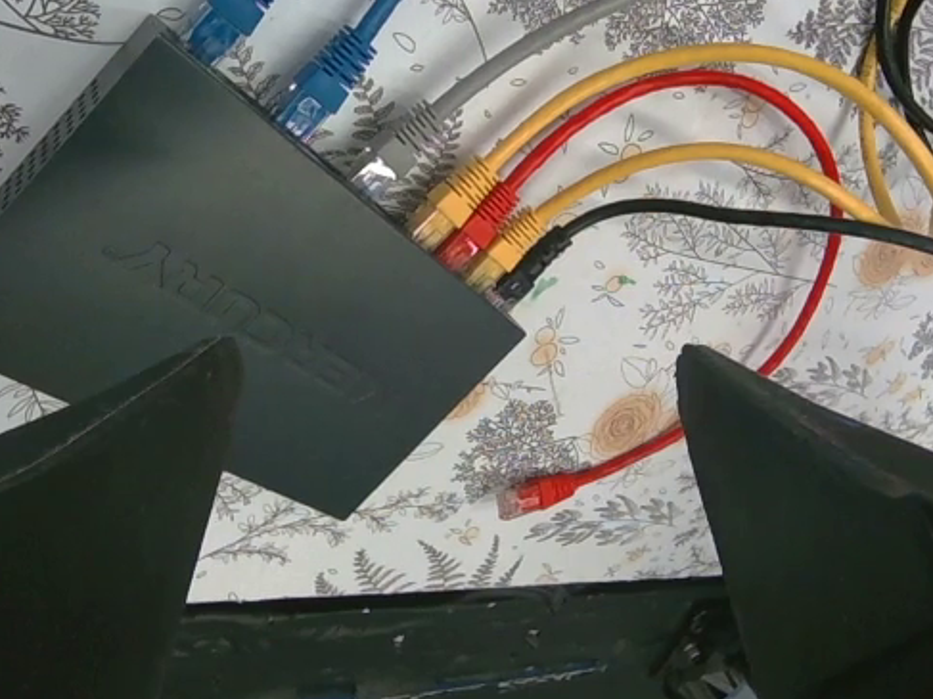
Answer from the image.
Quick one: lateral offset from the jaws to the yellow plug at [449, 203]?
Looks like 0.3 centimetres to the left.
Robot self-check: advance 6 centimetres in gripper direction; still short of the yellow plug at [449, 203]? True or false?
true
Does the embossed logo lie left or right of the jaws?
Left, I think.
